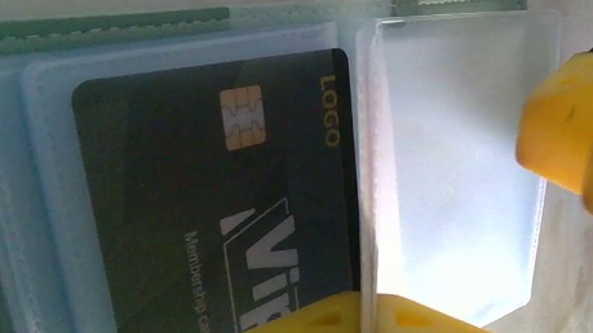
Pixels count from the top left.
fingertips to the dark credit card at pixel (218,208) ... 34 mm
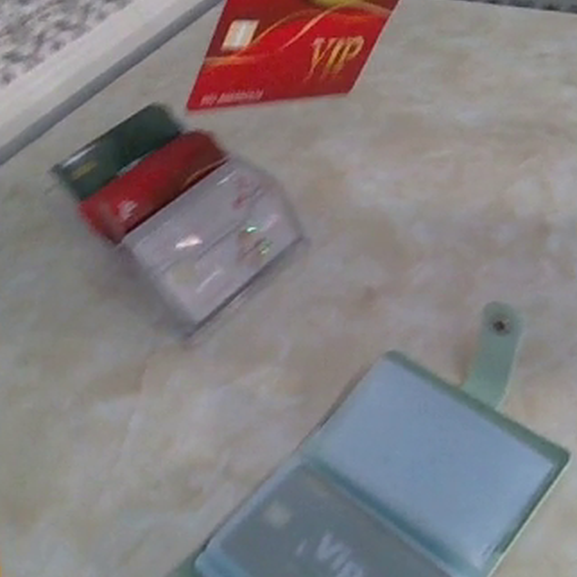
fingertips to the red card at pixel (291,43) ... 172 mm
